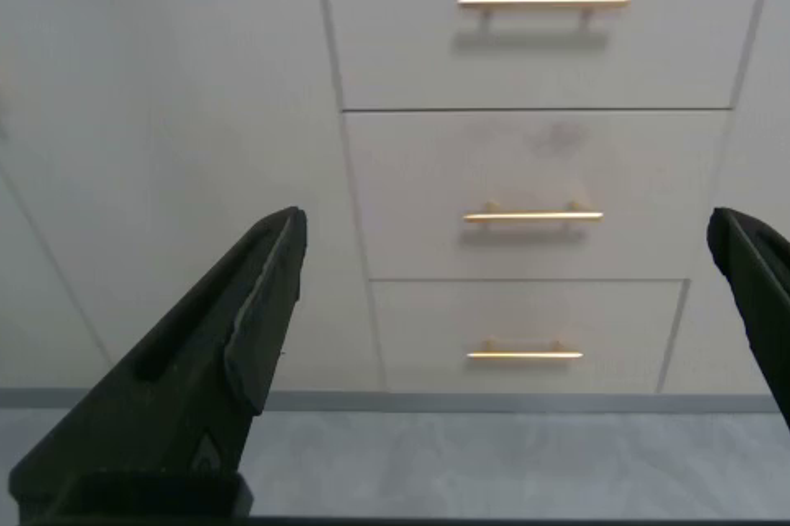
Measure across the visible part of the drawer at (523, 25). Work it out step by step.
Real span ~ 40.9 cm
Opposite edges: (335, 25), (748, 25)
Apparent span = 748 - 335 = 413 px
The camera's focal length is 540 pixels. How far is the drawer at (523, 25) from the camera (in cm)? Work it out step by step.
Depth = focal length * real span / apparent span = 540 * 40.9 / 413 = 53.5 cm
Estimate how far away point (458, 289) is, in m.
0.722
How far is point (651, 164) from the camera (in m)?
0.617
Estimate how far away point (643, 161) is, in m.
0.614
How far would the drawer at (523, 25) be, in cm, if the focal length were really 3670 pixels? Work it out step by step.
Depth = focal length * real span / apparent span = 3670 * 40.9 / 413 = 363.4 cm
